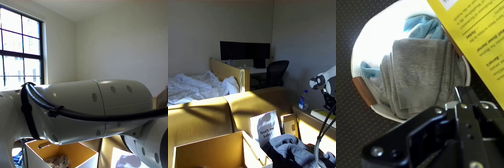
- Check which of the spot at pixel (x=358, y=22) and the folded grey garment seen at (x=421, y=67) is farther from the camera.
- the spot at pixel (x=358, y=22)
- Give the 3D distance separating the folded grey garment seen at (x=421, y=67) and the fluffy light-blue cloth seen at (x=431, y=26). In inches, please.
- 6.9 inches
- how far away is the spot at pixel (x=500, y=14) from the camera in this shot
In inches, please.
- 5.4 inches
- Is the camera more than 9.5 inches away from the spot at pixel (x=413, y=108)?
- yes
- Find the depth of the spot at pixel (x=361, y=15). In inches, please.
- 42.5 inches
